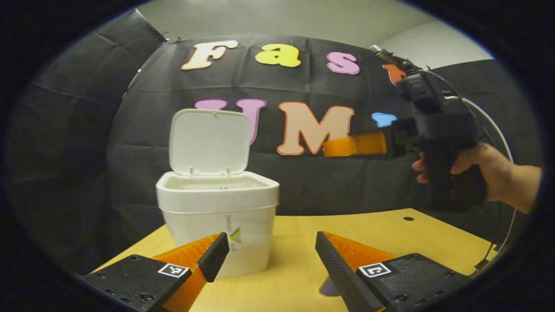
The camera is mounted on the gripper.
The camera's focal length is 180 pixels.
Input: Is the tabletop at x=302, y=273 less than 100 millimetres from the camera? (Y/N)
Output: N.
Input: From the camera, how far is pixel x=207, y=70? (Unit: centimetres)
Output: Approximately 71.6 centimetres.
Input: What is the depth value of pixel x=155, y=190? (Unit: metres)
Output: Approximately 0.674 metres.
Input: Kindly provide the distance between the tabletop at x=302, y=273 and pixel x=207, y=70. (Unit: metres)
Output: Approximately 0.966 metres.
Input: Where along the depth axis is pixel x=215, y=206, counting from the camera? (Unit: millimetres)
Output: Approximately 246 millimetres.
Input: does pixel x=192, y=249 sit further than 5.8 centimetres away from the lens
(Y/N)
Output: Y.
